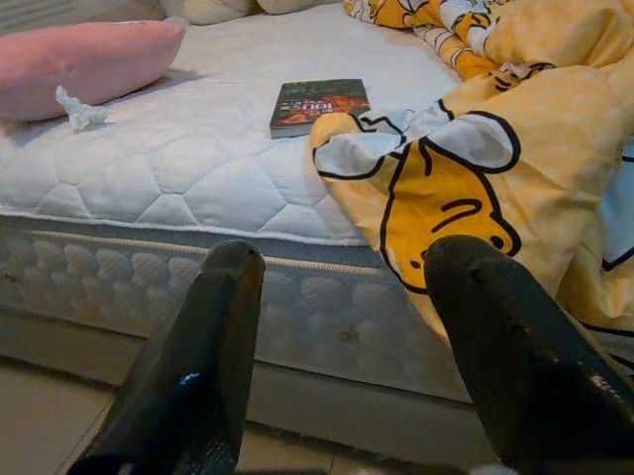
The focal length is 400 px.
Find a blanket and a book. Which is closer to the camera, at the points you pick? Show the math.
Blanket: at (511, 162), depth ≈ 34.2 cm
Book: at (302, 101), depth ≈ 62.1 cm
Comparison: 34.2 < 62.1
Closer: blanket
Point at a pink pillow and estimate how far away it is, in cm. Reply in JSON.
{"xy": [102, 61], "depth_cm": 75.2}
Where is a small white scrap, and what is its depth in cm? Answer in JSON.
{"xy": [82, 114], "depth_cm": 71.5}
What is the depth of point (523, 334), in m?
0.064
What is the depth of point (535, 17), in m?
0.446
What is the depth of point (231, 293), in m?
0.073
